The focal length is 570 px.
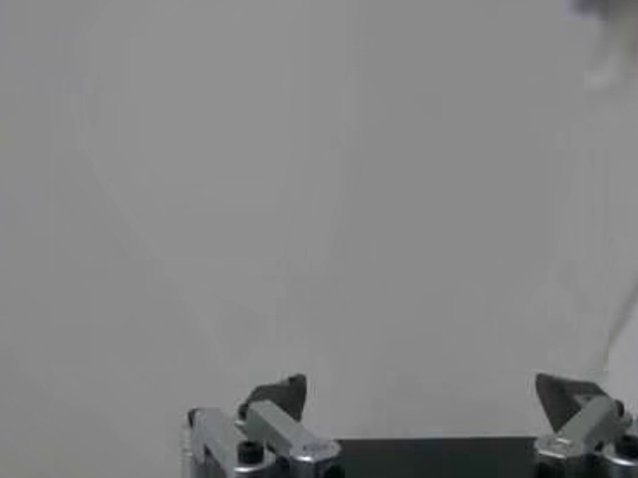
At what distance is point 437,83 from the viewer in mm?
628

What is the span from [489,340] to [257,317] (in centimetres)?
28.5

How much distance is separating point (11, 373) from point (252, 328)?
34.0 centimetres

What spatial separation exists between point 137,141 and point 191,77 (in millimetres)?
103

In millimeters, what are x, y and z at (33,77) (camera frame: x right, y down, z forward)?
(-332, -190, 719)

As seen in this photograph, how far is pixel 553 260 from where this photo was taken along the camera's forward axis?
61.9cm

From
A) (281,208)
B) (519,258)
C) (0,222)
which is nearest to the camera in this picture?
(519,258)

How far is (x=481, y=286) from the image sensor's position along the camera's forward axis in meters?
0.645

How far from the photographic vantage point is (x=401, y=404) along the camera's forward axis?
686mm

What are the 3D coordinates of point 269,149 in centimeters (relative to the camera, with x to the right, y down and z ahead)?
(-5.5, -10.4, 68.1)

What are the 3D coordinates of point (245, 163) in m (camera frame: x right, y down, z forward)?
(-0.084, -0.088, 0.690)

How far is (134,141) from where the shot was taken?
2.340ft

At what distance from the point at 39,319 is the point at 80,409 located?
0.130 m

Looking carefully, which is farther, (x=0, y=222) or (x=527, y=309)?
(x=0, y=222)

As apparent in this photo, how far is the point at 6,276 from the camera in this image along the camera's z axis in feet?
2.556

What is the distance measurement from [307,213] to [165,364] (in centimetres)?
27.2

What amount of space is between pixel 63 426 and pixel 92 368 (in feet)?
0.326

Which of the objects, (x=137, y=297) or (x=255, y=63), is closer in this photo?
(x=255, y=63)

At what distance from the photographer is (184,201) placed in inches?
28.16

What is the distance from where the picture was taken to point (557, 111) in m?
0.600

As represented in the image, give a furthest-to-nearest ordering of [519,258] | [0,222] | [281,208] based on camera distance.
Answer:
[0,222] → [281,208] → [519,258]

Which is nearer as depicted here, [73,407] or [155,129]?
[155,129]

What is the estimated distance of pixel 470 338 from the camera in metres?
0.655
